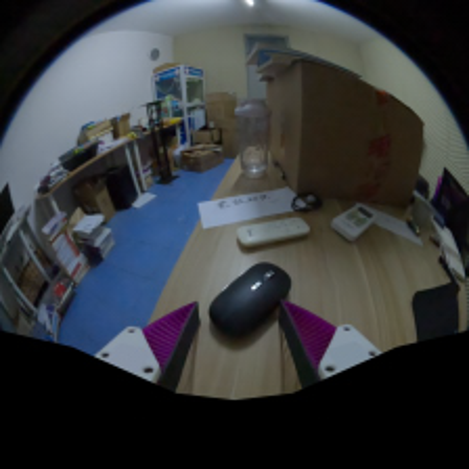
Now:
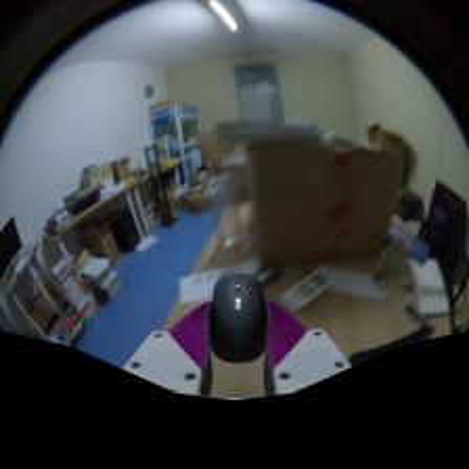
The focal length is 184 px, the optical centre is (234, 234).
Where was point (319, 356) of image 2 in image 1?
on the gripper
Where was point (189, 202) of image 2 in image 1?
[190, 159]
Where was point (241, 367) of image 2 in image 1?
hidden
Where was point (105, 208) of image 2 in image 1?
[102, 163]
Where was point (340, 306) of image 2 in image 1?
[388, 242]
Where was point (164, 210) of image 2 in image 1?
[163, 167]
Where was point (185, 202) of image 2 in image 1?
[185, 159]
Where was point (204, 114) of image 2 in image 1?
[209, 77]
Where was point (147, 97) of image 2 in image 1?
[152, 59]
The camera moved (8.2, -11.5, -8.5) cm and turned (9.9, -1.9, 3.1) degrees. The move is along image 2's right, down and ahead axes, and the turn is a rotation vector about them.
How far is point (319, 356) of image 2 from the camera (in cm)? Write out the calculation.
Match in image 1: it moves with the camera, so can't triangulate
Estimated depth ≈ 6.7 cm
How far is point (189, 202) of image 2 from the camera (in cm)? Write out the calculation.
Match in image 1: (190, 159)
Lens distortion: too large to triangulate
Estimated depth ≈ 266.8 cm
